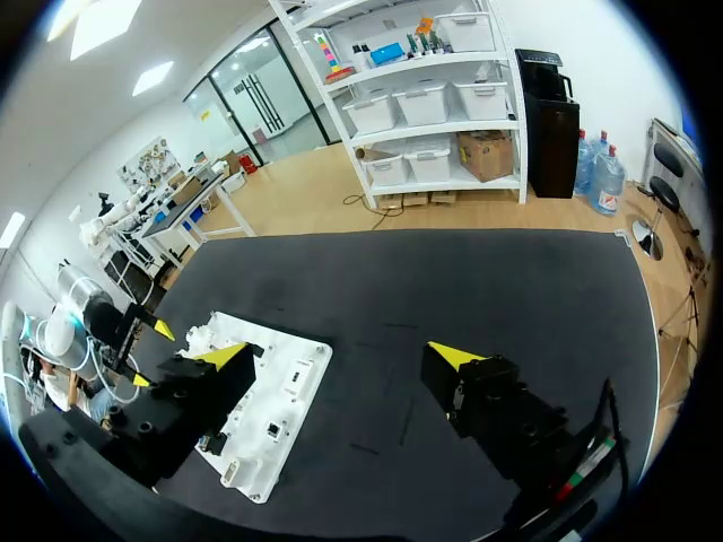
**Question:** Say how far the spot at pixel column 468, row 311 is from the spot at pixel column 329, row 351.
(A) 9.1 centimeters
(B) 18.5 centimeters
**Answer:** B

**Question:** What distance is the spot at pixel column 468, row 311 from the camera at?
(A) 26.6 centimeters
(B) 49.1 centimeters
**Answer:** A

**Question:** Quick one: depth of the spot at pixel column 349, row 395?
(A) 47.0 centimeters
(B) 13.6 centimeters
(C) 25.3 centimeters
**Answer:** C

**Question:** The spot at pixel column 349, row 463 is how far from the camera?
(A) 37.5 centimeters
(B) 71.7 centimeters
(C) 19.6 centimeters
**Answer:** C

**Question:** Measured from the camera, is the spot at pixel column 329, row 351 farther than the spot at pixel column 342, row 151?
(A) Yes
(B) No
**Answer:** B

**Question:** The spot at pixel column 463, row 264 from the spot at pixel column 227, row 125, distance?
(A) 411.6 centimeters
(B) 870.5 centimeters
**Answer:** A

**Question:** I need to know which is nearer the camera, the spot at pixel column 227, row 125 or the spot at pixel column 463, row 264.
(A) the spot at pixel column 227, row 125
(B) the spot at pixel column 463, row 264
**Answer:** B

